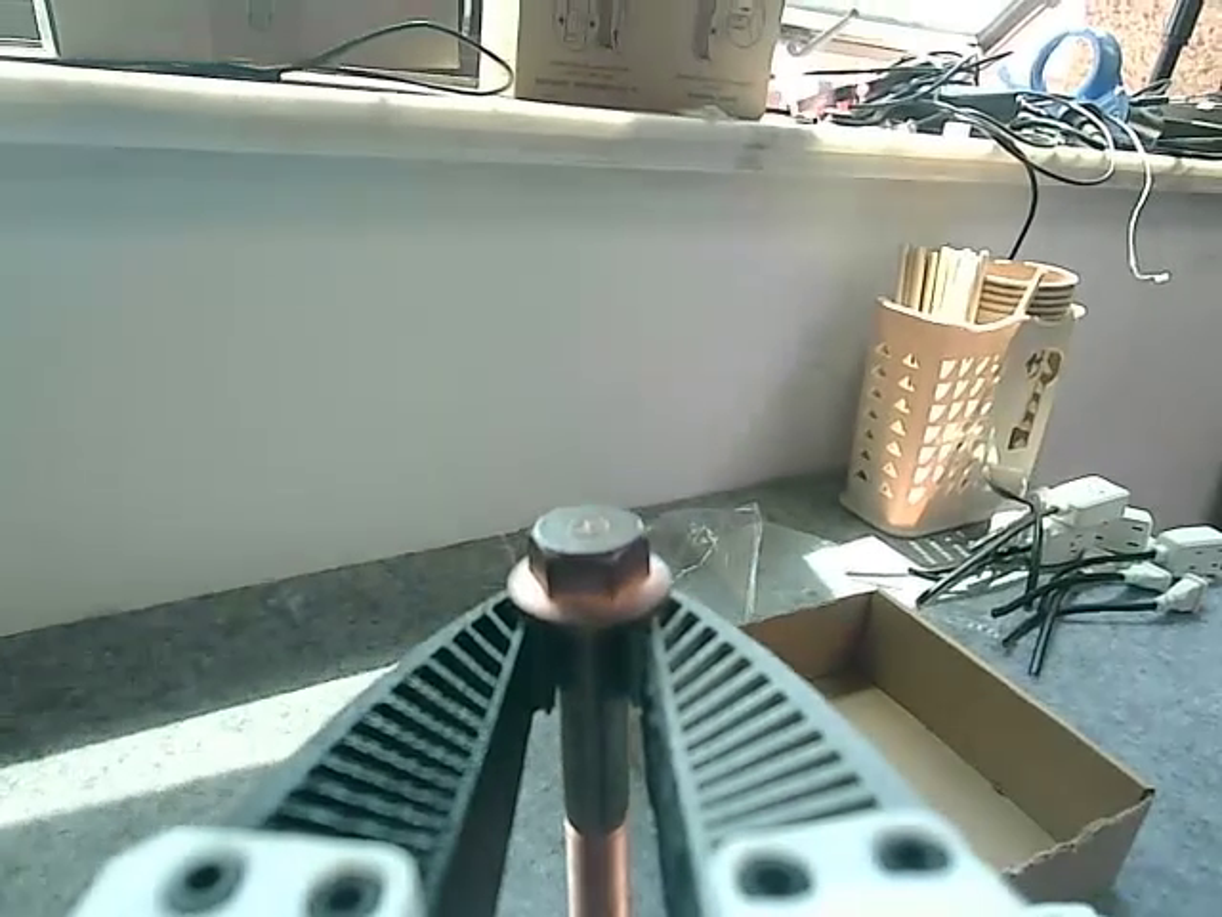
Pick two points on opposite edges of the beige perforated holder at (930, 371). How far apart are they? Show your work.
Real span ≈ 15.9 cm
Edge pixels: (915, 535), (944, 321)
Span in the image = √((944 - 915)² + (535 - 321)²) = 216 px
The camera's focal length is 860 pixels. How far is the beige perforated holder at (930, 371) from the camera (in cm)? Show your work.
Distance = focal length × real span / span in the image = 860 × 15.9 / 216 = 63.3 cm
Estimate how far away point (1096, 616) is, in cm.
54.3
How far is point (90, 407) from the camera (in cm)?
42.5
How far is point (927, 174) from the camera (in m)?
0.629
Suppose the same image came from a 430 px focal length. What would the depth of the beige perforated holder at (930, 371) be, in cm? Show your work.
Distance = focal length × real span / span in the image = 430 × 15.9 / 216 = 31.7 cm
